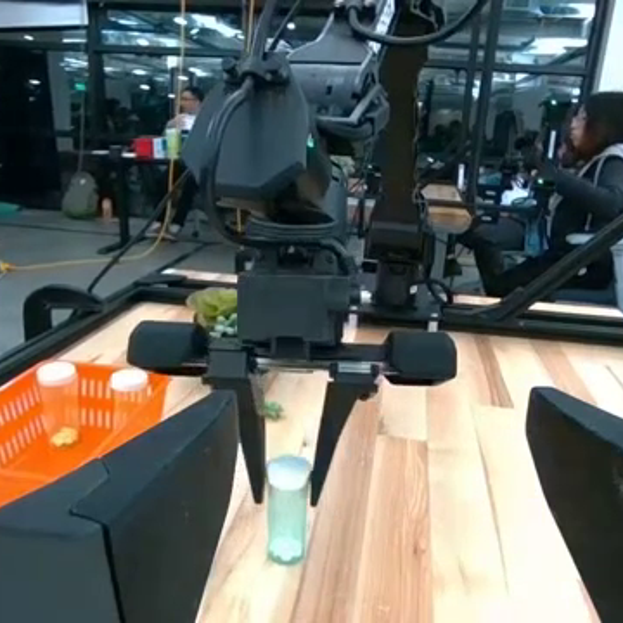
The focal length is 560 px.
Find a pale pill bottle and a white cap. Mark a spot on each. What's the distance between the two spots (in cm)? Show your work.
Pale pill bottle: pixel (59, 386), depth ≈ 42.1 cm
White cap: pixel (123, 383), depth ≈ 41.7 cm
Difference across the image ≈ 5.0 cm
Depth difference = 42.1 − 41.7 = 0.4 cm
Straight-line distance = √(difference across the image² + depth difference²) = √(5.0² + 0.4²) = 5.0 cm
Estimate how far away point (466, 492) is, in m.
0.419
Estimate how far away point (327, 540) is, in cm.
35.9
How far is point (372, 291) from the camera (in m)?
0.782
